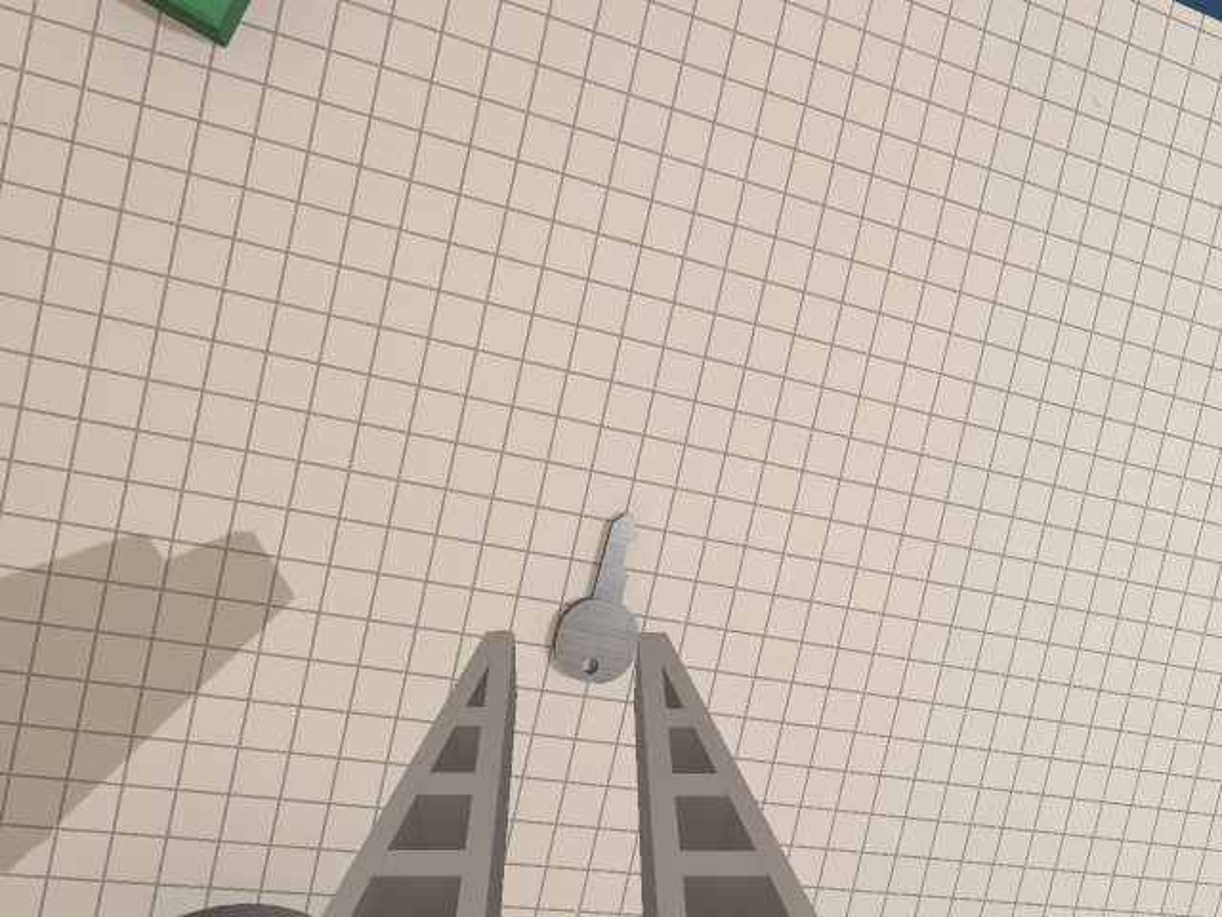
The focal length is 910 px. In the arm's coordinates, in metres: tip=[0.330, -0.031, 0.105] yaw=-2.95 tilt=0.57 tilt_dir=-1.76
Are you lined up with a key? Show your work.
Key: at (600, 616)
Spot straight below the gripper: (503, 561)
Gap right in the image ≈ 0.024 m
Gap up in the image ≈ -0.014 m
Image right, in the arm's axes = (cos(yaw), sin(yaw)) = (cos(-2.95), sin(-2.95)) = (-0.982, -0.190)
Image up, in the arm's axes = (-sin(yaw), cos(yaw)) = (0.190, -0.982)
Move = gap right · image right + gap up · image up = 0.024 · (-0.982, -0.190) + (-0.014) · (0.190, -0.982) = (-0.026, 0.009) m
Goal = tip + move = (0.330, -0.031) + (-0.026, 0.009) = (0.304, -0.022) m
Length of the move = √((-0.026)² + 0.009²) = 0.028 m
Lined up (within 0.02 m)? 0.028 ≥ 0.02, so no
